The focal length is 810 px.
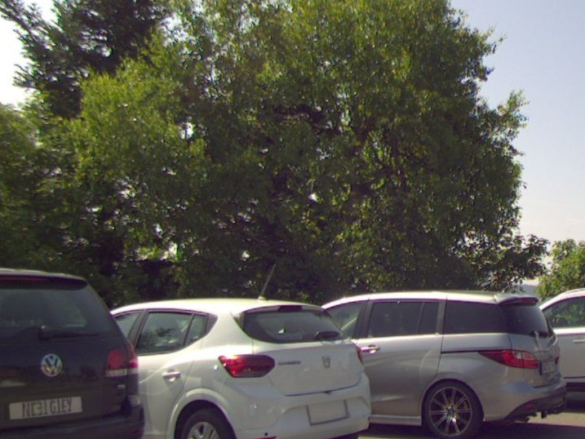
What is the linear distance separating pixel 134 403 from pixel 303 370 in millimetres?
1426

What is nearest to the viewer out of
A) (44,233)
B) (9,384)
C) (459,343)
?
(9,384)

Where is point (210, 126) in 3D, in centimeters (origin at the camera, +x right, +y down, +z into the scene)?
(-135, -152, 1433)

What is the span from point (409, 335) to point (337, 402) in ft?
7.24

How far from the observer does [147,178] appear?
12656mm

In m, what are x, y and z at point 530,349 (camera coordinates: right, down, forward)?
(2.49, 1.31, 8.18)

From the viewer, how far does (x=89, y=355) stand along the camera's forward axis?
5.56m

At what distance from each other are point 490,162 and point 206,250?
6265 mm

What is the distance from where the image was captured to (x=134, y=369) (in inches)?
235

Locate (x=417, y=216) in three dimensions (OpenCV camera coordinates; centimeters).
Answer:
(263, -6, 1672)

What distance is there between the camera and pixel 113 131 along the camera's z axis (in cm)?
1327

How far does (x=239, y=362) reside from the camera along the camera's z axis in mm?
6468

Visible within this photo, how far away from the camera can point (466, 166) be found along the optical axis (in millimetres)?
14761

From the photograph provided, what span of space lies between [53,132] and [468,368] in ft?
26.5

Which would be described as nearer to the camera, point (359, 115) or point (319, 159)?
point (319, 159)

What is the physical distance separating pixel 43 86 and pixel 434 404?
34.1 feet

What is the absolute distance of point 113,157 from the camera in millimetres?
13085

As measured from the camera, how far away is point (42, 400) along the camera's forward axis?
5290 mm

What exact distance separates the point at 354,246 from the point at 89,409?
10106mm

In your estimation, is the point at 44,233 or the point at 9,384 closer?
the point at 9,384

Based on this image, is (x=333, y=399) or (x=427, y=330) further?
(x=427, y=330)

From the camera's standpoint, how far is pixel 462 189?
16543mm

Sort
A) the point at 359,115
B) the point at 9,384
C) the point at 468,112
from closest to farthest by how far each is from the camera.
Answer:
the point at 9,384 → the point at 468,112 → the point at 359,115
